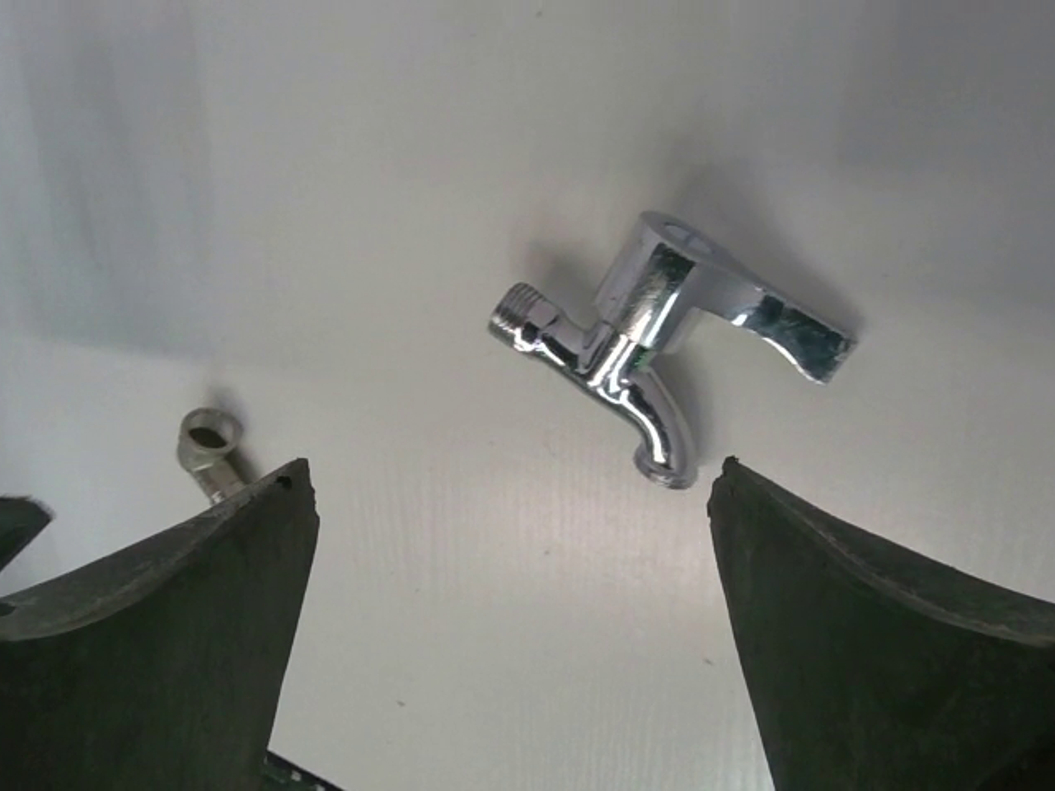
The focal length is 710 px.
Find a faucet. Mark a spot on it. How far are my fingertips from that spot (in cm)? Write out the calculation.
Where the fingertips would meet: at (514, 476), depth ≈ 14.9 cm
Faucet: at (673, 279), depth ≈ 18.5 cm
Ahead = object depth − fingertip depth = 18.5 − 14.9 = 3.6 cm
Right of the fingertips ≈ 4.1 cm
Down from the fingertips ≈ -4.7 cm
Straight-line distance = √(ahead² + right² + down²) = √(3.6² + 4.1² + (-4.7)²) = 7.2 cm
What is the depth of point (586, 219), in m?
0.219
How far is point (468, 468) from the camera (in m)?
0.266
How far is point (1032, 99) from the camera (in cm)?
15.7
